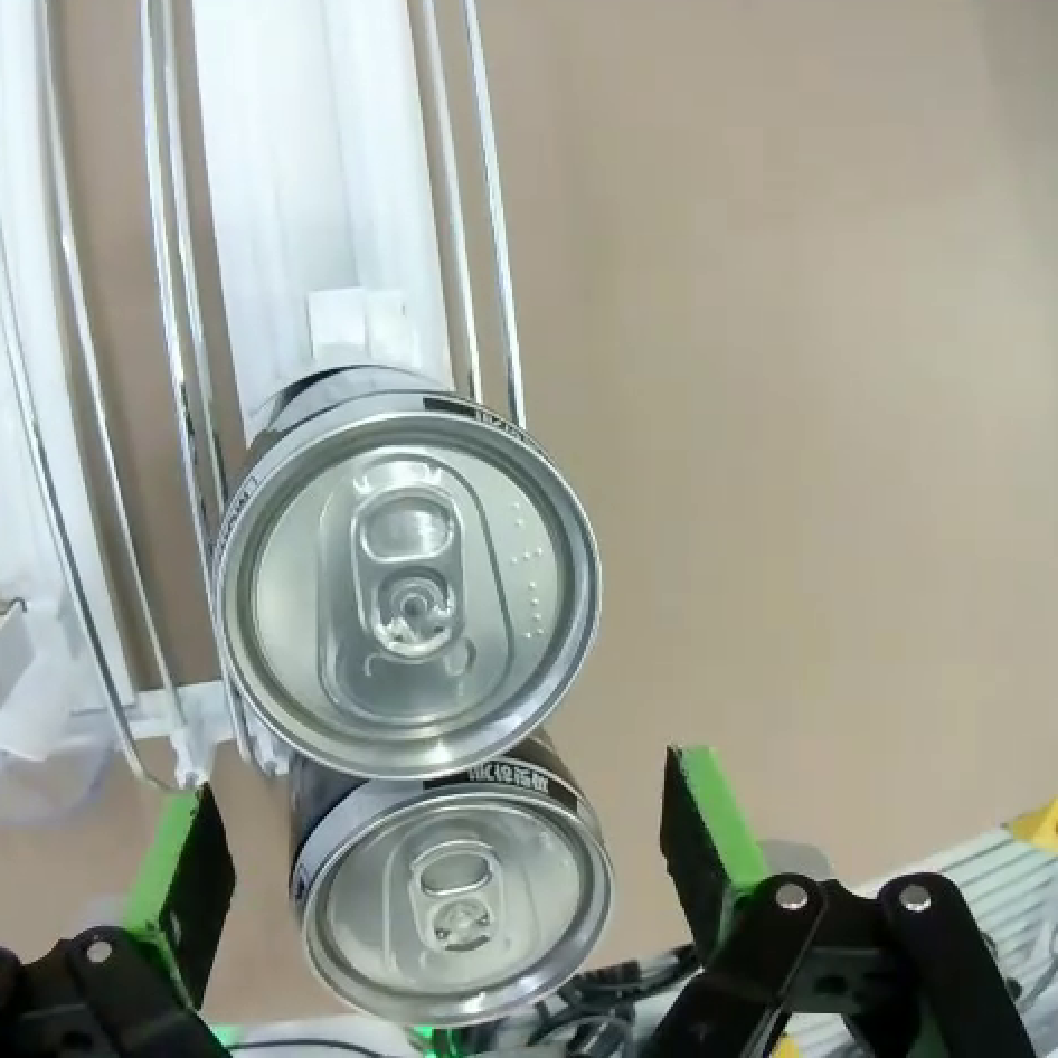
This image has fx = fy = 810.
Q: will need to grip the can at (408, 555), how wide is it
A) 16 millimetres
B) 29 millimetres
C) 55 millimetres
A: C
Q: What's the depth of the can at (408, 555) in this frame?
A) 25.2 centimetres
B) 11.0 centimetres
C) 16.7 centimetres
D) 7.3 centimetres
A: B
